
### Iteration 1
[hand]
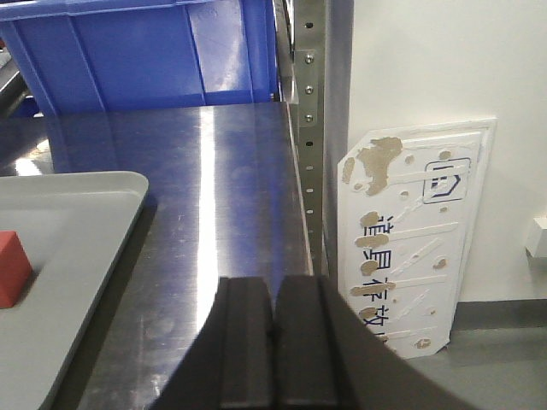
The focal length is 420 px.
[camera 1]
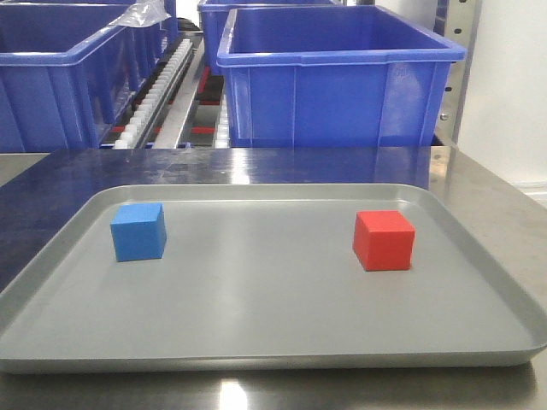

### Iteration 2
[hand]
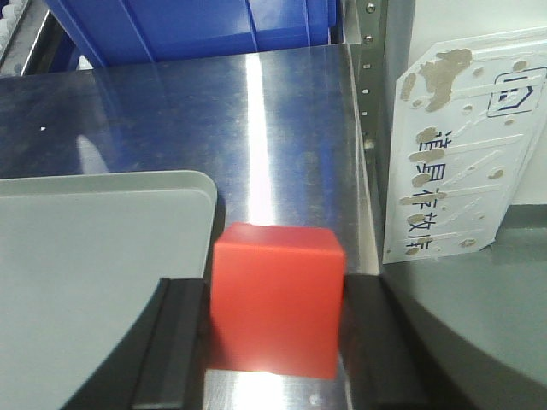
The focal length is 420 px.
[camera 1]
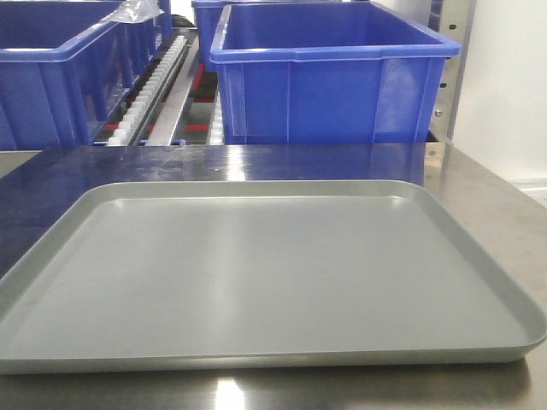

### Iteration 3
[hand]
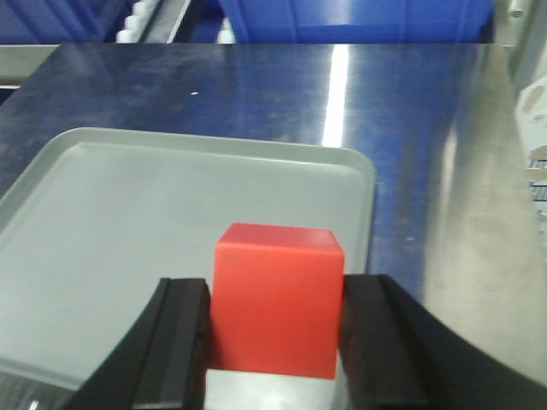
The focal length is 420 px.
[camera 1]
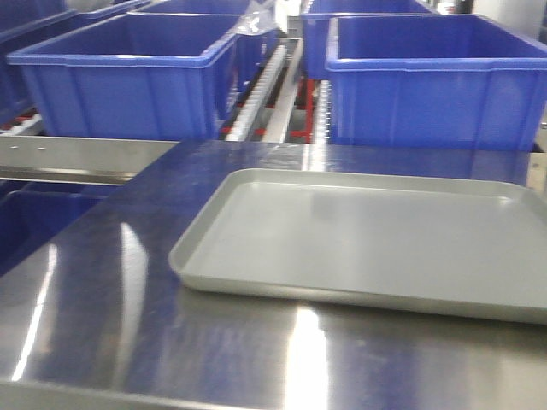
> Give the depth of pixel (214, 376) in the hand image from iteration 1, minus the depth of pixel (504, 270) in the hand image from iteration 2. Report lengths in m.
-1.035 m.
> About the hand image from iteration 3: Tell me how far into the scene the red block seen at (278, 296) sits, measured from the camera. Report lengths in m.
0.103 m.
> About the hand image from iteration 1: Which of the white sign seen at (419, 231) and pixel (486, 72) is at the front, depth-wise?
Pixel (486, 72).
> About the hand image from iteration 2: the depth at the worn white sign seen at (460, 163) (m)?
0.906 m.
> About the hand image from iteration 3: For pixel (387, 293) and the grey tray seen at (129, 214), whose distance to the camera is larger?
The grey tray seen at (129, 214).
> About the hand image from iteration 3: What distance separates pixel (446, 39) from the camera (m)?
0.530 m.
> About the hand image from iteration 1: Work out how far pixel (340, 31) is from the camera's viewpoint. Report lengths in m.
0.772 m.
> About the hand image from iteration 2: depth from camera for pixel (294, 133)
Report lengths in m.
0.416 m.
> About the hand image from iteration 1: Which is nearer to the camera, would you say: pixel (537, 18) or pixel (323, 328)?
Pixel (323, 328).
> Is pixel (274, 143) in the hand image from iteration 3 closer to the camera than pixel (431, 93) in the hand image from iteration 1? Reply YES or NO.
YES.
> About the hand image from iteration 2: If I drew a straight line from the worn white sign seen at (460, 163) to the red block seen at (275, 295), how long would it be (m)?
0.900 m.
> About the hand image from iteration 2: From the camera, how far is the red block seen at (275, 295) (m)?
0.102 m.
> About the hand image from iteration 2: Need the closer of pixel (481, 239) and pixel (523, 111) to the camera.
Pixel (523, 111).
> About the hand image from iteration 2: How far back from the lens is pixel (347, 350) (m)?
0.099 m.
